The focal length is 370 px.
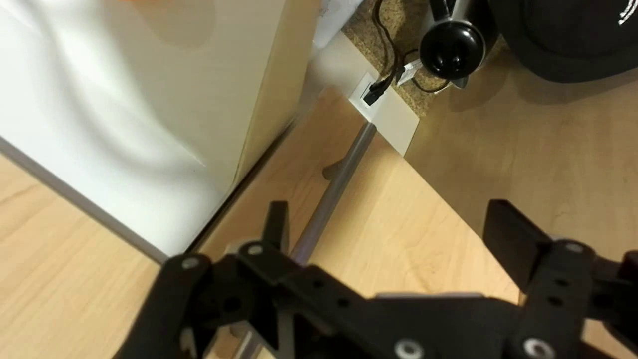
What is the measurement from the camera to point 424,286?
1.014 ft

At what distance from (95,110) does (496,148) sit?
1.928ft

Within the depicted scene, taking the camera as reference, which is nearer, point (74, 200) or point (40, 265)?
point (40, 265)

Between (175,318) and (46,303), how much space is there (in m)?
0.12

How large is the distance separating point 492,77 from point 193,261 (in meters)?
0.85

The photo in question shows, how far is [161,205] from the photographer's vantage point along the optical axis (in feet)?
0.71

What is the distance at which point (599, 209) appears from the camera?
15.85 inches

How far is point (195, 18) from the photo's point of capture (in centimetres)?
18.3

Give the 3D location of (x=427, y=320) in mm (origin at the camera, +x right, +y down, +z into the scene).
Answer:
(25, 33, 86)

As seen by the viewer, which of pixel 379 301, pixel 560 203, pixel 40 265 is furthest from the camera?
pixel 560 203

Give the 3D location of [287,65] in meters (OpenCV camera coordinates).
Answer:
(-0.019, -0.067, 0.213)

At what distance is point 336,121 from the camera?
305mm

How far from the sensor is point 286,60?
0.687ft

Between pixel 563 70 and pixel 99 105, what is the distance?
1.825 ft

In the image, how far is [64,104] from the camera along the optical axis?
20.3 cm

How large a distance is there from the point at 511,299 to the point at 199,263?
371mm

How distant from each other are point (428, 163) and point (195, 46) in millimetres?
629

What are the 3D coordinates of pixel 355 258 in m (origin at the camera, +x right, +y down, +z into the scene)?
(0.026, 0.059, 0.276)

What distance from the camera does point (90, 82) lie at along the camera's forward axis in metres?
0.21

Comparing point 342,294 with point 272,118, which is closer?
point 342,294

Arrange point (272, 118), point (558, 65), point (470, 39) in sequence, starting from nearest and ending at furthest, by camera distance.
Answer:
1. point (272, 118)
2. point (558, 65)
3. point (470, 39)

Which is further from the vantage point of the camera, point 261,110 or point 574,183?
point 574,183

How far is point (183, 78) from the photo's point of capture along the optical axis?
0.20m
